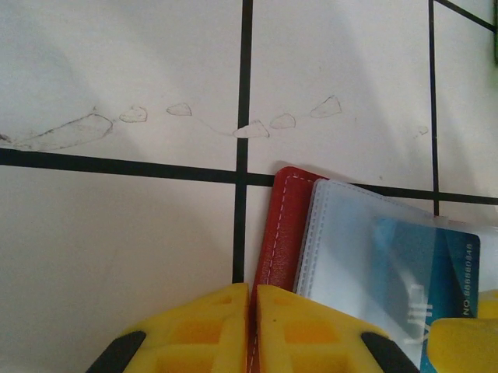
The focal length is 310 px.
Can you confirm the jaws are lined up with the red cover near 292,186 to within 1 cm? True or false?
False.
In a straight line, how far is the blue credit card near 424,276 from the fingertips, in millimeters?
My estimate: 65 mm.
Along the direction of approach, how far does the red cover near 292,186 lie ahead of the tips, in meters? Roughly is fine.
0.02 m ahead.
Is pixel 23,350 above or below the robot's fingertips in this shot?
In the shot, pixel 23,350 is below the robot's fingertips.
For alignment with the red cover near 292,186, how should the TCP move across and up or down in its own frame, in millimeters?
Go 13 mm to the right and 28 mm up.
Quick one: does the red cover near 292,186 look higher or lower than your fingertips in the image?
The red cover near 292,186 is higher in the image.
